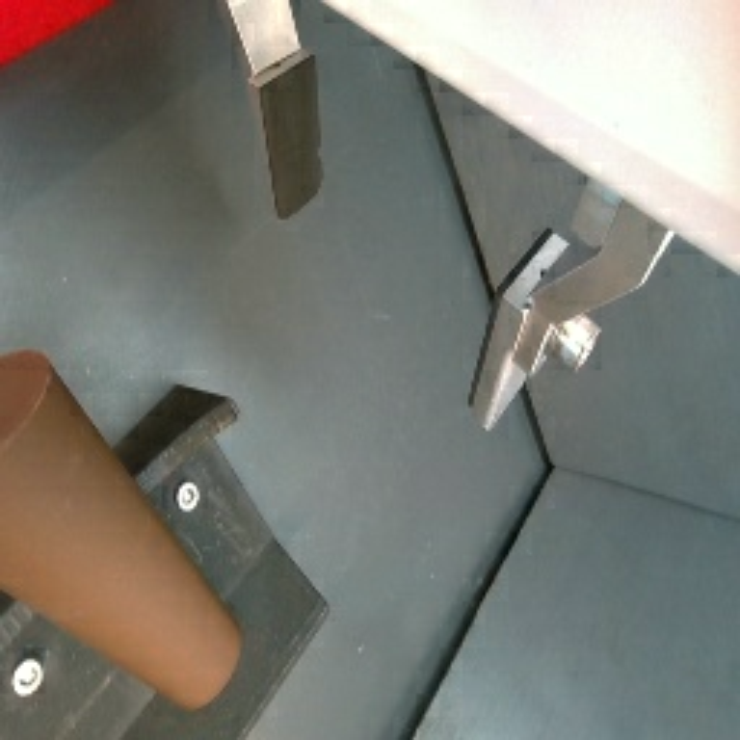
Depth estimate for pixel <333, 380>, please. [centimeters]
About 26.4 cm.
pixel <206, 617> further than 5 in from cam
Yes.
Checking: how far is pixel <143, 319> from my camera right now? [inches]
About 8.1 in.
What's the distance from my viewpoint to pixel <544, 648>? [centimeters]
About 32.0 cm.
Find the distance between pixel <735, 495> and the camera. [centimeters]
About 36.1 cm.
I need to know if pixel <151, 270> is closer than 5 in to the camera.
No.
